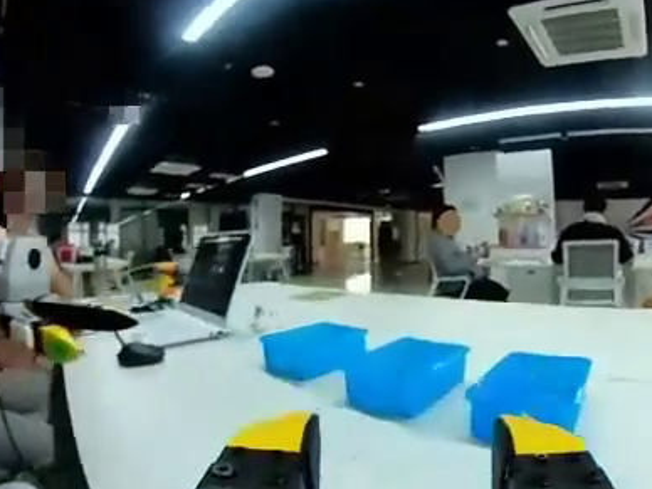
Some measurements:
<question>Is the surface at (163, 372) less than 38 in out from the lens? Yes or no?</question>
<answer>Yes</answer>
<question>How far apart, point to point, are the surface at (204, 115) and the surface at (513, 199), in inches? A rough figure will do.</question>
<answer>155</answer>
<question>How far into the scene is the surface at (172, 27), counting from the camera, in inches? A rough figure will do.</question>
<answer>92</answer>
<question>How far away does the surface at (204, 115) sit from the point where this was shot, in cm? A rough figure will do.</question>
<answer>406</answer>
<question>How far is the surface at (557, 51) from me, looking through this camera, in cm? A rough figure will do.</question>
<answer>196</answer>
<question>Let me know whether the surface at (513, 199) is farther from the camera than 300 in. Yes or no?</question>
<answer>No</answer>
